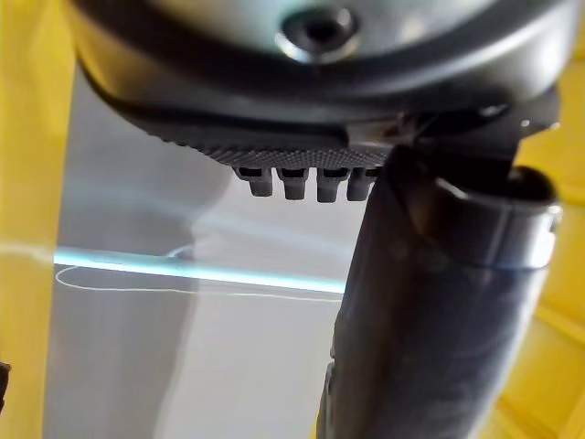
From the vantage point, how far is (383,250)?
0.176ft

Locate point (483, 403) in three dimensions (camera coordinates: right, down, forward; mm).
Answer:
(34, 32, 52)

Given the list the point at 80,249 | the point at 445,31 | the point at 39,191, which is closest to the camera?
the point at 445,31

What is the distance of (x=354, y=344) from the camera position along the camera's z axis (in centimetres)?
6.3

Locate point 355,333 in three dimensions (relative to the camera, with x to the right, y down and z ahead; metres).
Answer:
(0.011, 0.022, 0.063)

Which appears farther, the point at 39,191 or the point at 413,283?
the point at 39,191

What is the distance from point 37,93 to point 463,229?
17.0 cm

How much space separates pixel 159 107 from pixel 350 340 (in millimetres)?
65

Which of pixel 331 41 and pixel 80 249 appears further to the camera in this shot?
pixel 80 249

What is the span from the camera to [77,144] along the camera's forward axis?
0.148m

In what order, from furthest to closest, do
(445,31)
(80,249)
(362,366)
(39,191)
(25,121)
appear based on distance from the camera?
(80,249)
(39,191)
(25,121)
(362,366)
(445,31)

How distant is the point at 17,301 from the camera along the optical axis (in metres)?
0.143

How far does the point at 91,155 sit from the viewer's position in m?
0.154

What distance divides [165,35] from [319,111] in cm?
2.8

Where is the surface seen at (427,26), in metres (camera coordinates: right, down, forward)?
(0.018, -0.030, 0.039)

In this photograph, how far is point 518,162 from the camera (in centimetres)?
17.7

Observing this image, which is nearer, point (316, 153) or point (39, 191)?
point (316, 153)

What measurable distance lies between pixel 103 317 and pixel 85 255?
0.044 metres

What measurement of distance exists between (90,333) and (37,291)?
0.042 m

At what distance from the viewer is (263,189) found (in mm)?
173

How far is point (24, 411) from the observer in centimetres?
18.5

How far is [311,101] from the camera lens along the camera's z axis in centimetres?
4.9

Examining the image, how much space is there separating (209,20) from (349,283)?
59mm
